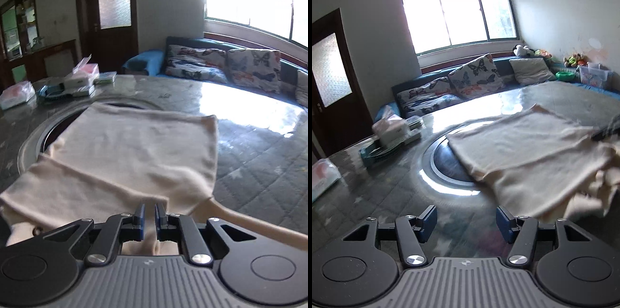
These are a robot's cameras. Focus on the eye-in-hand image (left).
**Question:** Looking at this photo, what's the depth of point (x=67, y=31) (cm)? No need to be exact. Say it as you would aloud.
**Answer:** One hundred eighty-eight centimetres

**Question:** How far is the sweater at (x=130, y=151) away from the sleeve at (x=256, y=223) (cm)? No need to be exact. Say it as you would aloud.
**Answer:** Twenty-one centimetres

**Question:** Find the depth of the sweater at (x=130, y=151). (Unit: cm) No need to be exact. Say it as you would aloud.
**Answer:** Twenty-eight centimetres

**Question:** I'd like the distance from the camera to point (x=19, y=45). (Unit: cm) No need to be exact. Say it as you would aloud.
**Answer:** Two hundred seventy-one centimetres

**Question:** How far is point (x=251, y=33) from me, looking through this camera (cm)? No need to be exact. Say it as you would aloud.
**Answer:** One hundred eighty-one centimetres

**Question:** How far back from the lens is point (x=102, y=93) (cm)? No need to be exact. Say it as you would aloud.
**Answer:** Forty-seven centimetres

**Question:** depth check: the sleeve at (x=256, y=223) vs point (x=180, y=227), which is farther
**Answer:** The sleeve at (x=256, y=223)

